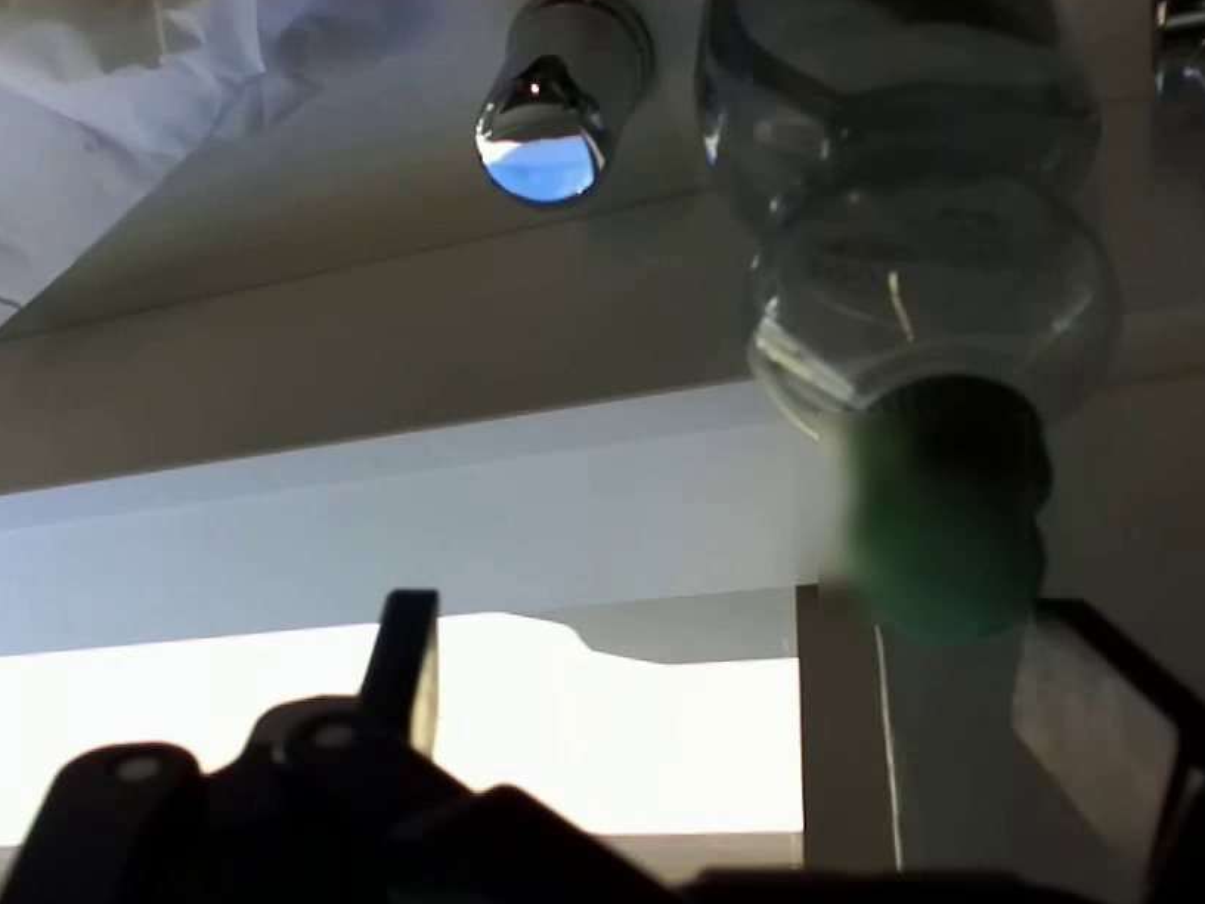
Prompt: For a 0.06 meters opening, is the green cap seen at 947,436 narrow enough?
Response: yes

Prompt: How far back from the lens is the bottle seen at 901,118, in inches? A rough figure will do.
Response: 8

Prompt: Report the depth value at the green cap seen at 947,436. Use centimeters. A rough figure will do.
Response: 16

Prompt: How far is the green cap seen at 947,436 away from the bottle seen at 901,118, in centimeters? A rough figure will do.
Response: 7

